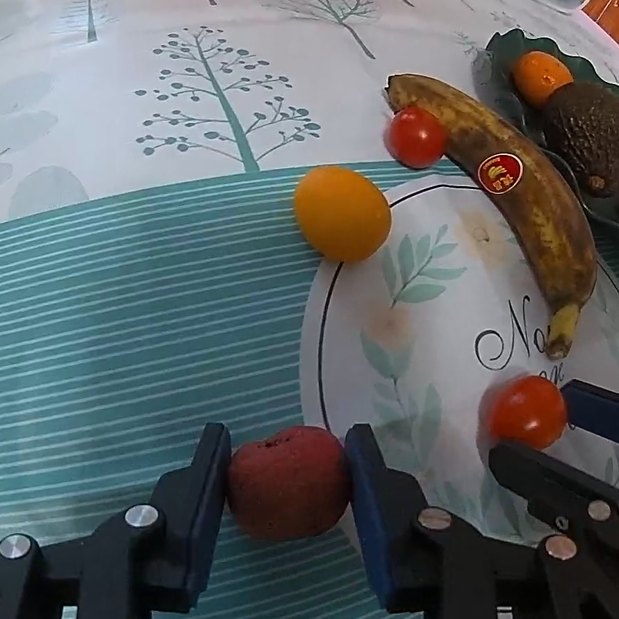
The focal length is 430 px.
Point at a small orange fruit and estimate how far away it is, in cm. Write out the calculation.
Location: (343, 215)
Edges: (298, 182), (381, 244)
Span in the image = √((381 − 298)² + (244 − 182)²) = 104 px
Real span ≈ 3.6 cm
Depth = focal length × real span ÷ span in the image = 430 × 3.6 ÷ 104 = 14.9 cm
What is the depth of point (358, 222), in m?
0.138
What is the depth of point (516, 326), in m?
0.163
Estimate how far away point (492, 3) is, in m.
0.320
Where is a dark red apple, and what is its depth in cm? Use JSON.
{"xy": [289, 481], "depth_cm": 9.6}
